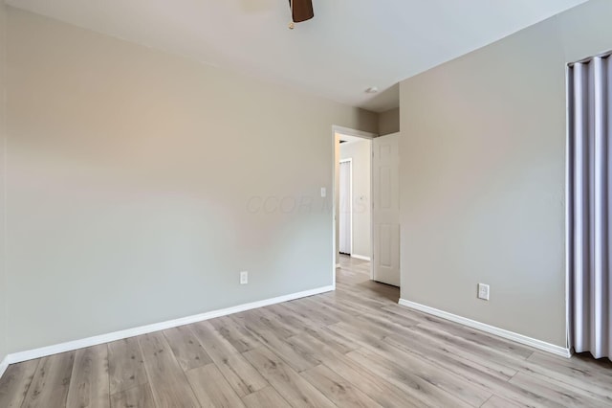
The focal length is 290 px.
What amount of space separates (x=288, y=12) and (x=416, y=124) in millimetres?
1725

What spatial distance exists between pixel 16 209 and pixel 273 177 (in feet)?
6.89

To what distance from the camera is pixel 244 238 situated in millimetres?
3062

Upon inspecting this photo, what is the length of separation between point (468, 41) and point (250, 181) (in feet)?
7.77

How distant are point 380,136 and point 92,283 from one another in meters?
3.80

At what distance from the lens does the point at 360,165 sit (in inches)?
235

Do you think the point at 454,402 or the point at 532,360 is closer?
the point at 454,402

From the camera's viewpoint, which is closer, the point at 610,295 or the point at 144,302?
the point at 610,295

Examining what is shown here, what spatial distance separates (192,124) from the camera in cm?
275

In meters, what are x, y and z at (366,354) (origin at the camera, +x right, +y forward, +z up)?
(0.45, 2.12, -1.11)

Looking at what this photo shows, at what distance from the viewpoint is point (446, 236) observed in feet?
9.27

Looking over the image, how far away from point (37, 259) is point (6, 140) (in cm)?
86

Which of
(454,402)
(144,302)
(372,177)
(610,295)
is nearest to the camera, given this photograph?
(454,402)

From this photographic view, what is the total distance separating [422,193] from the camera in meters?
3.02

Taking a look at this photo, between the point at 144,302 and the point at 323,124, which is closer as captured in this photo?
the point at 144,302

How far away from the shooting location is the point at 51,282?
2.14m

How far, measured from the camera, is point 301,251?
3500 mm

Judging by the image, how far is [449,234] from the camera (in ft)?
9.16

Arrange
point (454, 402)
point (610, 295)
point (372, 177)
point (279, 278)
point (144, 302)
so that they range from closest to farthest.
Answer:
point (454, 402) < point (610, 295) < point (144, 302) < point (279, 278) < point (372, 177)

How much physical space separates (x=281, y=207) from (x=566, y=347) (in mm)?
2690

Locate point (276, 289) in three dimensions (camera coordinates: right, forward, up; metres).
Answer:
(-0.33, 3.30, -0.98)

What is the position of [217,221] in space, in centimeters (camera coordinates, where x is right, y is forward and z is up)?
(-88, 289, -18)

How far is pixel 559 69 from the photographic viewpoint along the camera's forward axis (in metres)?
2.11
